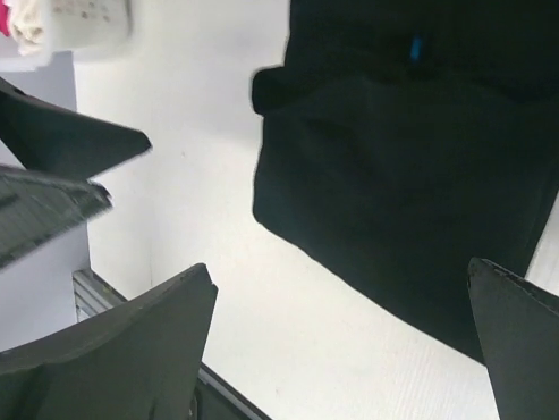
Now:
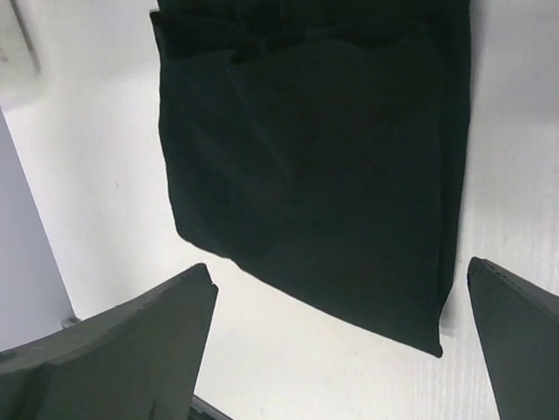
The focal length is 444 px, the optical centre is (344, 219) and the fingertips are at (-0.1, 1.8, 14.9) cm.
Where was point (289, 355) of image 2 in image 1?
[325, 342]
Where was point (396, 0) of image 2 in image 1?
[535, 61]
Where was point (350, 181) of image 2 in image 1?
[449, 201]
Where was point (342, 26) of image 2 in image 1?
[480, 72]
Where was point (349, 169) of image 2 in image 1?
[451, 192]
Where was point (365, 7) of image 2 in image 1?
[505, 61]
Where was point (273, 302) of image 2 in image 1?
[323, 291]
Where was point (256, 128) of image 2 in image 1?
[374, 141]
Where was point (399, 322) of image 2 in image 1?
[456, 328]
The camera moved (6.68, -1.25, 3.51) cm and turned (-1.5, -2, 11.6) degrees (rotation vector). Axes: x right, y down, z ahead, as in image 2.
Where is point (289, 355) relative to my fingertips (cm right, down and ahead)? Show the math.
In image 1: (325, 342)
Lens distortion: small
Corrected for the turn = (325, 342) rotated by (1.5, 2, -11.6) degrees = (364, 329)
Parallax in x = 364 - 289 = 75 px
Pixels from centre = 364 - 344 = 20 px
Depth = (focal length * move right - pixels from centre * move ahead) / parallax = (444 * 6.68 - 20 * 3.51) / 75 = (2965.92 - 70.2) / 75 = 2895.72 / 75 = 38.6 cm
Right of the camera = (x - centre x) * depth / focal length = (289 - 344) * 38.6 / 444 = -4.8 cm
Down from the camera = (y - centre y) * depth / focal length = (355 - 219) * 38.6 / 444 = 11.8 cm
Offset = (right, down, depth) - fingertips = (-4.8, 11.8, 38.6) - (-0.1, 1.8, 14.9) = (-4.7, 10.0, 23.7) cm
If I closed now, would that point be between the fingertips? no
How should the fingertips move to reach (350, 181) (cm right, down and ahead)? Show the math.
In image 1: (449, 201)
Lens distortion: small
Corrected for the turn = (449, 201) rotated by (1.5, 2, -11.6) degrees = (459, 167)
Parallax in x = 459 - 350 = 109 px
Pixels from centre = 459 - 344 = 115 px
Depth = (focal length * move right - pixels from centre * move ahead) / parallax = (444 * 6.68 - 115 * 3.51) / 109 = (2965.92 - 403.65) / 109 = 2562.27 / 109 = 23.5 cm
Right of the camera = (x - centre x) * depth / focal length = (350 - 344) * 23.5 / 444 = 0.3 cm
Down from the camera = (y - centre y) * depth / focal length = (181 - 219) * 23.5 / 444 = -2.0 cm
Offset = (right, down, depth) - fingertips = (0.3, -2.0, 23.5) - (-0.1, 1.8, 14.9) = (0.4, -3.8, 8.6) cm
If I closed now, would that point be between the fingertips? no
